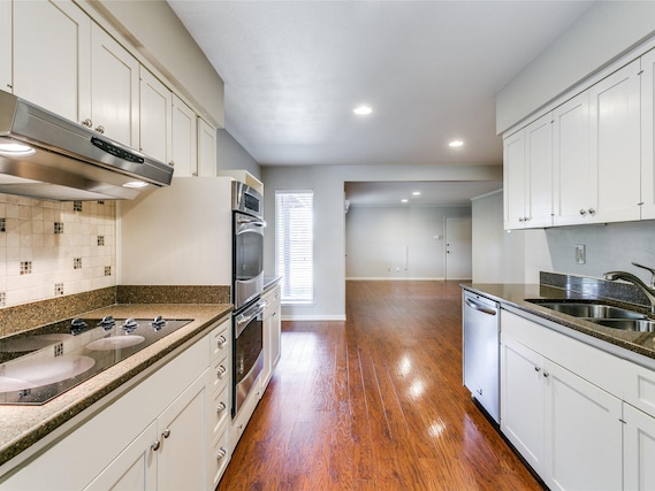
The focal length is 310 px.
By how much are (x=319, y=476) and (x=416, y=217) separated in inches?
352

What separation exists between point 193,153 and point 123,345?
1427mm

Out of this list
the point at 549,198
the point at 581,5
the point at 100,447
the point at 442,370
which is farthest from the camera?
the point at 442,370

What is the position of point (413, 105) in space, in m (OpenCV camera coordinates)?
(0.81, -1.31, 2.92)

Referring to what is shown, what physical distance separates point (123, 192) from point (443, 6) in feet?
6.32

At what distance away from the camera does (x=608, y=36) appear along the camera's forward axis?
5.20 ft

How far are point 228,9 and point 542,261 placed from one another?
287 cm

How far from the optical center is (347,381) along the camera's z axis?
2882 millimetres

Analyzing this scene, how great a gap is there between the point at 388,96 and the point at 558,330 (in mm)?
2193

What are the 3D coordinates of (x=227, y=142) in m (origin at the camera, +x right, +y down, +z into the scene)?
(-1.13, -1.17, 3.56)

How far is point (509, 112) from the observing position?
249 centimetres

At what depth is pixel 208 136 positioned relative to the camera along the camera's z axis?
2392mm

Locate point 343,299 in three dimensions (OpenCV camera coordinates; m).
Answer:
(0.27, 0.88, 5.13)

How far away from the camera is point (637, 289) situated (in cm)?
179

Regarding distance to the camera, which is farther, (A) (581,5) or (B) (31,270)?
(A) (581,5)

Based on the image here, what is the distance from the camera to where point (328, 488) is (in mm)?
1640

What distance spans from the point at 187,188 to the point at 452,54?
1952mm

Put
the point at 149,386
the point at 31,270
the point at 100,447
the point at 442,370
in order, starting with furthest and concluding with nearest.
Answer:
the point at 442,370, the point at 31,270, the point at 149,386, the point at 100,447

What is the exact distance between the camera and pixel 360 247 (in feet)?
32.9

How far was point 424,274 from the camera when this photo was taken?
1000 centimetres

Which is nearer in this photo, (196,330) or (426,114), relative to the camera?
(196,330)

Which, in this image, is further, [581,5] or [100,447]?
[581,5]

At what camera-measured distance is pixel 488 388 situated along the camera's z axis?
2187mm
